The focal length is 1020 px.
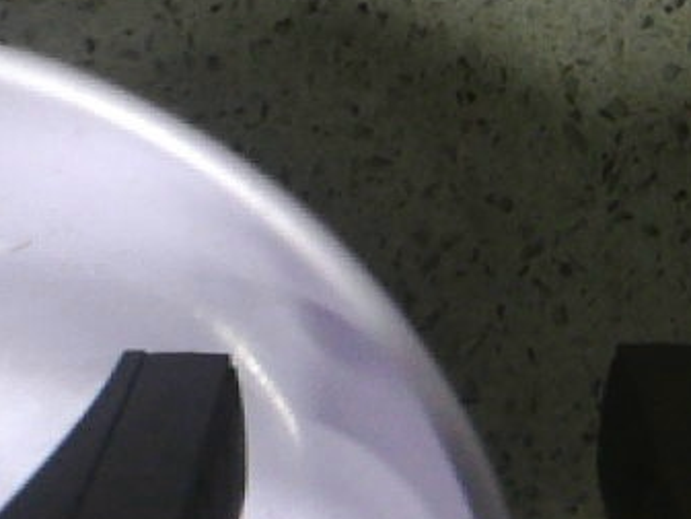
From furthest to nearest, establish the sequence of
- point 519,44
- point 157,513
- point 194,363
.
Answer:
point 519,44 → point 194,363 → point 157,513

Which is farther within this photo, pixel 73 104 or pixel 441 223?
pixel 441 223

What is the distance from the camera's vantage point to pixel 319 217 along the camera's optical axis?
150 millimetres

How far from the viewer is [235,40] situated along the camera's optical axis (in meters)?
0.146

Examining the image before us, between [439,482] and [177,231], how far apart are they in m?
0.045

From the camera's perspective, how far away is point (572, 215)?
0.148 metres

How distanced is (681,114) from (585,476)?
5.7cm

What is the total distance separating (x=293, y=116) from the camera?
148 millimetres

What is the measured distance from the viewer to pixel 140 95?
0.488 feet

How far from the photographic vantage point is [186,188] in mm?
112

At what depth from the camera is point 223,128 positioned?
14.9 centimetres

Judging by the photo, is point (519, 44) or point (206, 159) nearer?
point (206, 159)

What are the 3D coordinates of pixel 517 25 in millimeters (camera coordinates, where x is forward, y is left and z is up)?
(143, -25, 34)

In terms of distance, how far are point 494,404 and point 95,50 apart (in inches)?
3.10

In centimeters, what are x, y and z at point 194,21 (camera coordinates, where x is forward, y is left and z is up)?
(14.6, 2.2, 3.4)

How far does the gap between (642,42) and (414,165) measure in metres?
0.038

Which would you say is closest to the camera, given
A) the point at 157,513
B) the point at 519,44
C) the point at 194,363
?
the point at 157,513

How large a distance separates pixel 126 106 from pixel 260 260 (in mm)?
40

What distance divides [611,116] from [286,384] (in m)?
0.060

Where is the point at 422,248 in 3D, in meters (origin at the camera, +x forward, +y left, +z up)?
(0.151, -0.011, 0.002)

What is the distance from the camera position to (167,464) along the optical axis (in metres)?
0.093

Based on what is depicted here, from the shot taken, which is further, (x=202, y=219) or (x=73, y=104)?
(x=202, y=219)

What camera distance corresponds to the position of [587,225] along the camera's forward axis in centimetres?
14.8
